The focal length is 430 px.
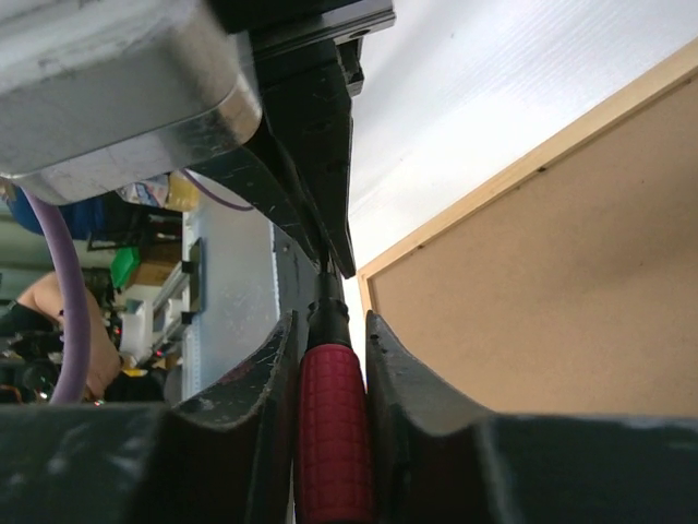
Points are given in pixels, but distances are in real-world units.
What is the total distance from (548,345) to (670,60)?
177 mm

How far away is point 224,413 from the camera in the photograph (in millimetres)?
69

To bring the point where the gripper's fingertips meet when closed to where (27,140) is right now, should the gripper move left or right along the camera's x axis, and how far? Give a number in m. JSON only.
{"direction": "left", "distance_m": 0.042}

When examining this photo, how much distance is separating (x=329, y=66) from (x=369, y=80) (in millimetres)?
418

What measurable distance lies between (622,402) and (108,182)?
27.1cm

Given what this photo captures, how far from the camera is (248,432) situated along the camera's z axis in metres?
0.056

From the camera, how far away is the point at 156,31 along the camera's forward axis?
0.165 ft

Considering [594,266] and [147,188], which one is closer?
[594,266]

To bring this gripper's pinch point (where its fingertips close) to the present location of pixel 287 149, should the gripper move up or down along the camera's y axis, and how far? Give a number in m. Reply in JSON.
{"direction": "up", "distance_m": 0.056}

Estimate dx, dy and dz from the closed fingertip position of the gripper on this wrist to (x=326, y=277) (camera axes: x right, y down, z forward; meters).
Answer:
(-0.005, -0.016, 0.013)

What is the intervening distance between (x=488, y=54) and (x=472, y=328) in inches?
8.86

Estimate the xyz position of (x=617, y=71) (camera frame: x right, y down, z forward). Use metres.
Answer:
(0.168, -0.121, 0.263)

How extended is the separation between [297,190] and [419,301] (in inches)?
9.28

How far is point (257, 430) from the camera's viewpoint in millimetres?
63

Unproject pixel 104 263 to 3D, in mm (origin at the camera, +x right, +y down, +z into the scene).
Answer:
(-2174, -19, 3767)

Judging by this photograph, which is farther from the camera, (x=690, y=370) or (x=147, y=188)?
(x=147, y=188)

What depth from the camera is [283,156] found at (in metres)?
0.151

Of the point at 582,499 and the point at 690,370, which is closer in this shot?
the point at 582,499

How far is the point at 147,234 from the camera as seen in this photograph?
3.081m

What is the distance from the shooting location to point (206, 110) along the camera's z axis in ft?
0.203

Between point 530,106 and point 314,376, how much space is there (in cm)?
28.2

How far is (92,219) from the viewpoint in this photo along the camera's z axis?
2.843 meters

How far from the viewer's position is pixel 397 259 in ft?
1.332

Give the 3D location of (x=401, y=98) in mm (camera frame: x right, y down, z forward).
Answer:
(54, -171, 437)

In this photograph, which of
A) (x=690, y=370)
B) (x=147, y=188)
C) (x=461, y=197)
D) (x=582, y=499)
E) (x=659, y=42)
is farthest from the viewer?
(x=147, y=188)

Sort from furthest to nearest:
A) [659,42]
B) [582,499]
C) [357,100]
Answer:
1. [357,100]
2. [659,42]
3. [582,499]

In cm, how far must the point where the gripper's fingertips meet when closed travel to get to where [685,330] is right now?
19.1
